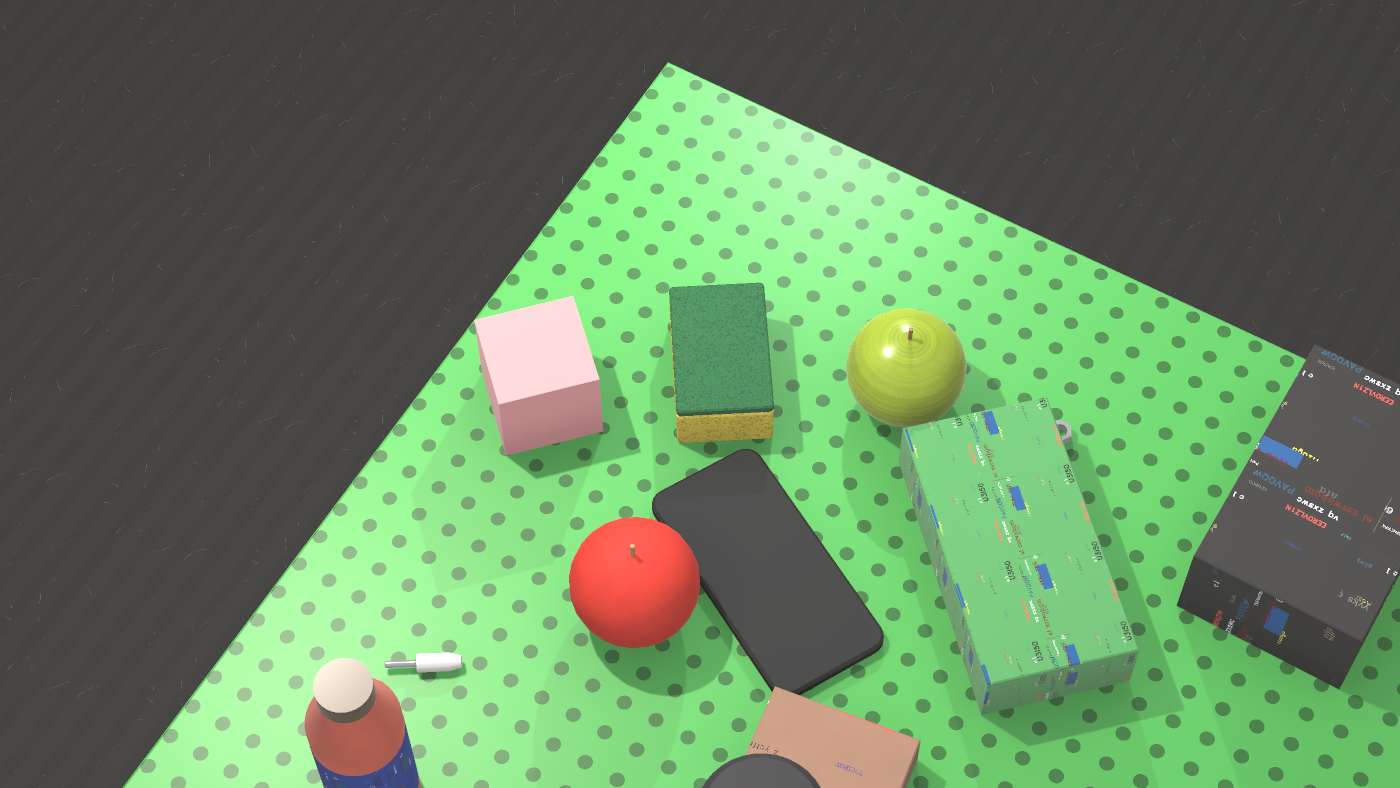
Which is nearer to the camera, would you say: the surface at (x=479, y=305) or the box at (x=1016, y=556)? Answer in a sentence.
Answer:
Of the two, the surface at (x=479, y=305) and the box at (x=1016, y=556), the one nearest the camera is the box at (x=1016, y=556).
How far back from the lens is the sponge at (x=721, y=362)? Answer in a sentence.
Answer:
In camera coordinates, the sponge at (x=721, y=362) has a depth of 1.51 metres.
I need to know: is the surface at (x=767, y=546) nearer the camera than the surface at (x=314, y=444) is? True or false?
Answer:
true
